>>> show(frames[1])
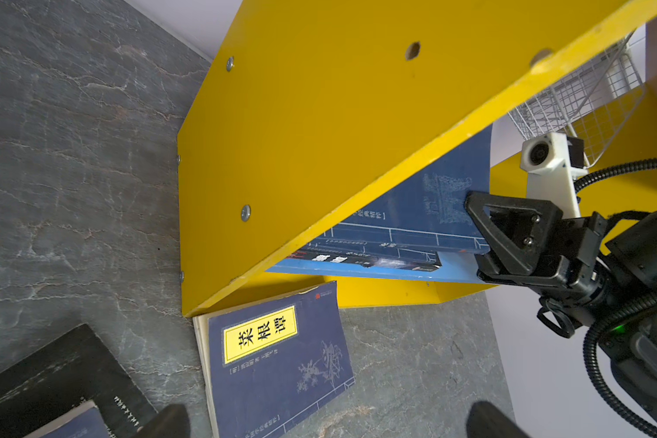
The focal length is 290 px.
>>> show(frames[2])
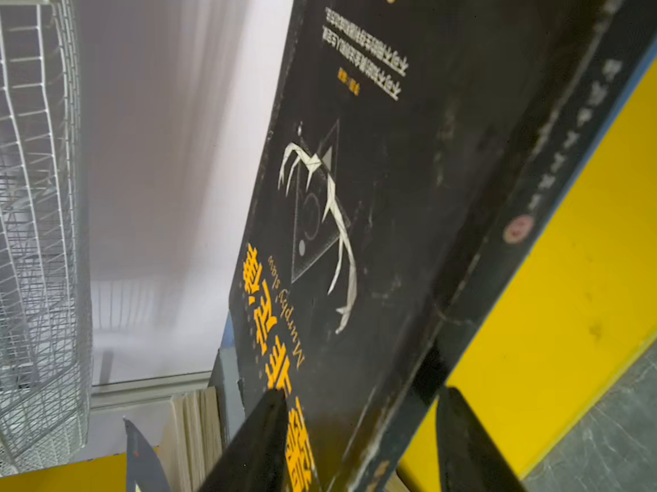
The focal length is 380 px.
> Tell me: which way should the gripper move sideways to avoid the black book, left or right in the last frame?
left
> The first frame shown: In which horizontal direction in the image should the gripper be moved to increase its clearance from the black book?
right
